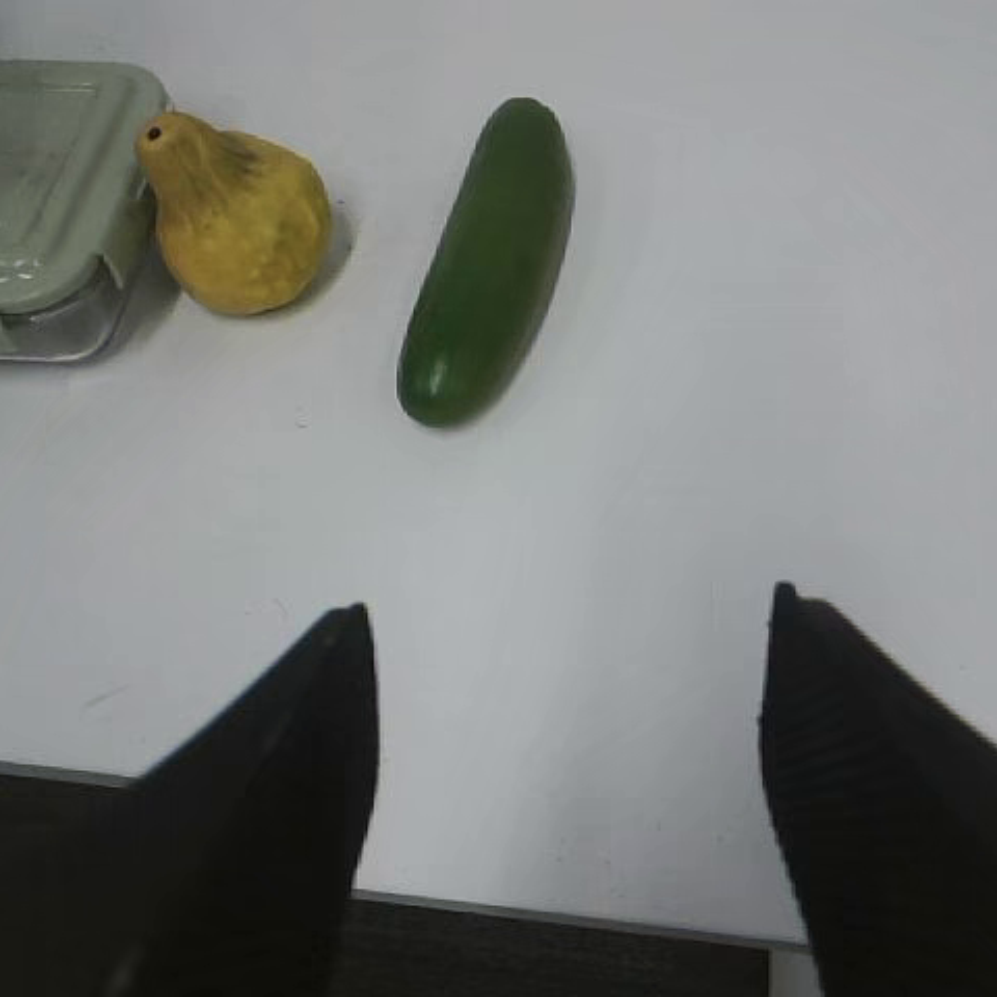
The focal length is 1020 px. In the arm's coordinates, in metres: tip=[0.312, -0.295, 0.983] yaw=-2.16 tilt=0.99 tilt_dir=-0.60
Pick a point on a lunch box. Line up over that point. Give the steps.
Lunch box: at (28, 198)
Going straight down, the gripper lands at: (550, 948)
Error right in the image ≈ -0.199 m
Error up in the image ≈ 0.255 m
Image right, in the arm's axes = (cos(yaw), sin(yaw)) = (cos(-2.16), sin(-2.16)) = (-0.556, -0.831)
Image up, in the arm's axes = (-sin(yaw), cos(yaw)) = (0.831, -0.556)
Move = error right * image right + error up * image up = -0.199 * (-0.556, -0.831) + 0.255 * (0.831, -0.556) = (0.323, 0.024) m
Goal = tip + move = (0.312, -0.295) + (0.323, 0.024) = (0.635, -0.271) m
Distance to move = sqrt(0.323^2 + 0.024^2) = 0.324 m
Lined up before moving (within 0.02 m)? 0.324 >= 0.02, so no
